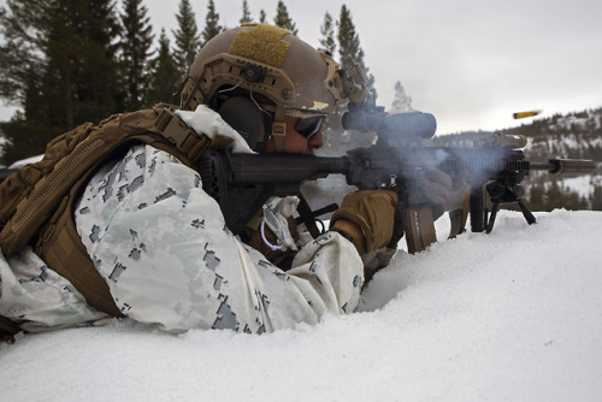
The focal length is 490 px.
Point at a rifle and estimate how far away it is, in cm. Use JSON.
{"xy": [387, 171], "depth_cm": 98.8}
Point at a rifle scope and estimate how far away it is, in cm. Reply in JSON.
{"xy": [391, 124], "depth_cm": 101.0}
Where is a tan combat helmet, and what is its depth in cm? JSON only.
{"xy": [267, 75], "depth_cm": 77.7}
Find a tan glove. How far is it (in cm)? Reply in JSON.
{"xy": [366, 218], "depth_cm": 84.8}
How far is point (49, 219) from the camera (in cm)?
68.3
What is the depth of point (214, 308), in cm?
58.2
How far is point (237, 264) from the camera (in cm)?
61.1
